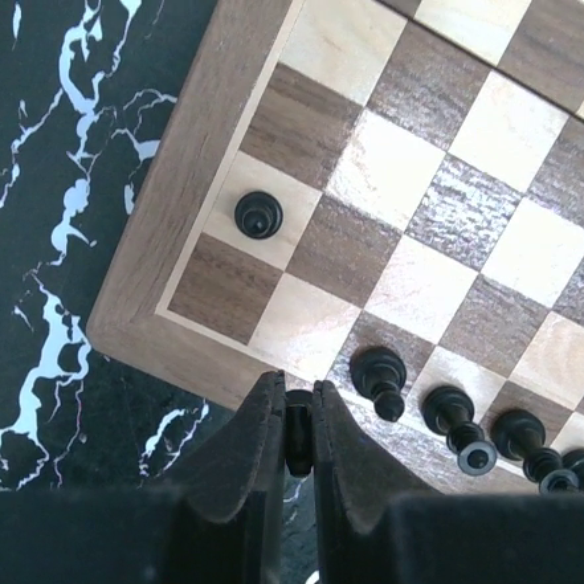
Any idea how wide the lone black pawn is? I need it in cm.
1.5 cm wide.
Please report the distance between the lens and the lone black pawn. I need it in cm.
Close to 17.9 cm.
